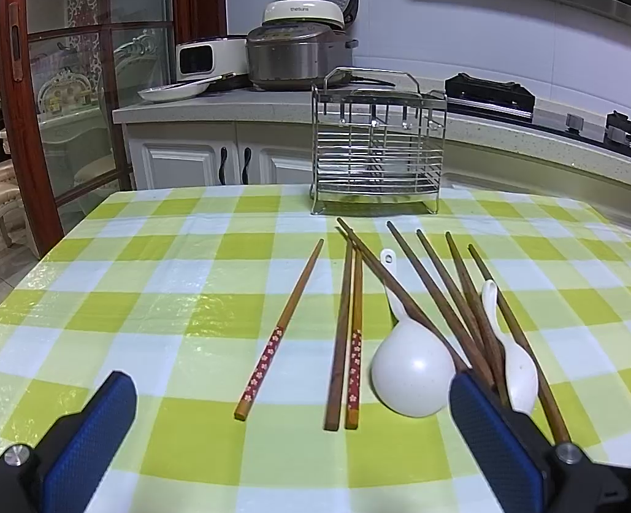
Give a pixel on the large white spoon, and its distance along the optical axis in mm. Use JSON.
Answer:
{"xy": [411, 370], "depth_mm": 214}

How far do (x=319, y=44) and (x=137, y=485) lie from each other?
95.2 cm

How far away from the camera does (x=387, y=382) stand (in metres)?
0.215

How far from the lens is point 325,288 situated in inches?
12.73

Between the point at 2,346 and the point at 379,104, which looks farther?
the point at 379,104

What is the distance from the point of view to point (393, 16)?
101.5 centimetres

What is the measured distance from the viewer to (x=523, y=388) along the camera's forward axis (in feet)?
0.653

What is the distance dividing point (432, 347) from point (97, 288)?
298 mm

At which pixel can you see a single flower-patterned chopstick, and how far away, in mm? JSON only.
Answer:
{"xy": [279, 334], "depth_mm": 268}

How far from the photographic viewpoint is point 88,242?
399 millimetres

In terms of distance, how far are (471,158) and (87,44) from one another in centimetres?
108.7

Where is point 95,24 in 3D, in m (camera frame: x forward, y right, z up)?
(0.851, -0.658, 0.723)

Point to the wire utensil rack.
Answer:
[376,148]

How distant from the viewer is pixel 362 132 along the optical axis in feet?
1.317

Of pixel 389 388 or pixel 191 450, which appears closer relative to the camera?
pixel 191 450

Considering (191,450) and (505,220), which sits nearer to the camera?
(191,450)

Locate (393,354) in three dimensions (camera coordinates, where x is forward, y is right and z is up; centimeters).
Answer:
(22.4, 4.9, -6.0)

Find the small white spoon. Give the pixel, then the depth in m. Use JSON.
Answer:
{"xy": [516, 356], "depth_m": 0.217}

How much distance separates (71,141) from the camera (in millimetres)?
917

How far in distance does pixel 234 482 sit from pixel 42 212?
101.1cm

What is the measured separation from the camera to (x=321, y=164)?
42.6 centimetres

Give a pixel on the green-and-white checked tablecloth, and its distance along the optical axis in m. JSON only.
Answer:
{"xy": [184, 307], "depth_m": 0.296}
